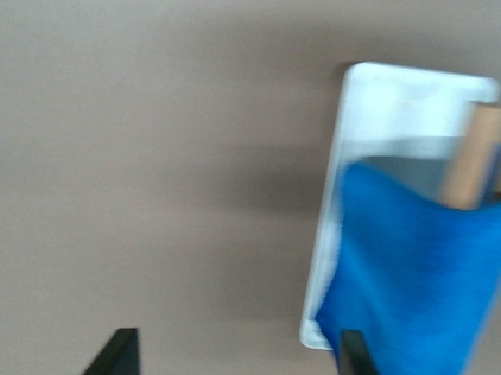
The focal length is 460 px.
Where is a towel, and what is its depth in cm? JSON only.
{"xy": [420, 268], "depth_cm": 24.3}
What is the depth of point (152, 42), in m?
0.31
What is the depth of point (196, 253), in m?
0.36
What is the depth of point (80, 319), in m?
0.37
